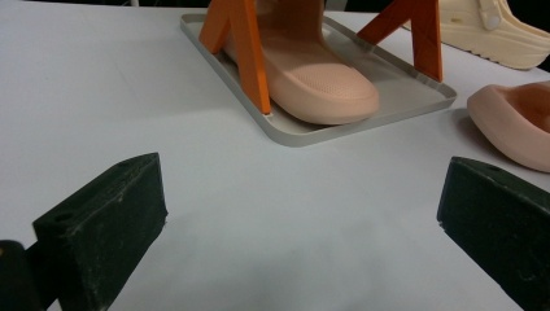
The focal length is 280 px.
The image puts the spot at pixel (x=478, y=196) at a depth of seventy-seven millimetres.
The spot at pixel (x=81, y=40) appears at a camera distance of two hundred seventy-six millimetres.
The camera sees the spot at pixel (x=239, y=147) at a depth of two hundred one millimetres.
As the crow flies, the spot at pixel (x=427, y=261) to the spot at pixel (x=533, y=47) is four hundred eighty-seven millimetres.
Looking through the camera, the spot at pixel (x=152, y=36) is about three hundred twelve millimetres away.
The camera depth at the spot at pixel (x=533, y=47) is four hundred forty-one millimetres.
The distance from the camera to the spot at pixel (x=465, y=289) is one hundred forty-eight millimetres.
